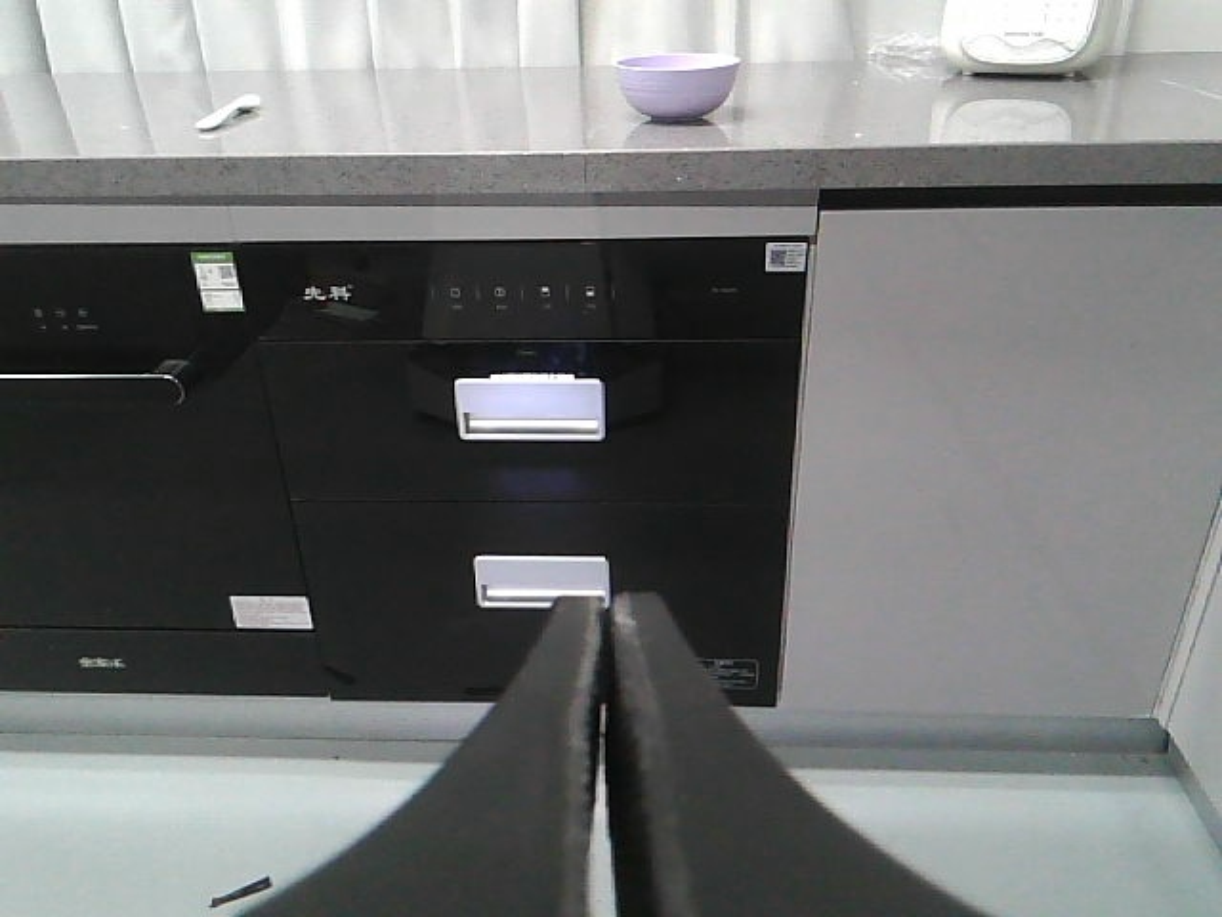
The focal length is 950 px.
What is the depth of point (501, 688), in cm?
125.6
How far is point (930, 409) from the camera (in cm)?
101.8
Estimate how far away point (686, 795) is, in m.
0.074
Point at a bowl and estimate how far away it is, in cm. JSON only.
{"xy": [669, 86], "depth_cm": 96.9}
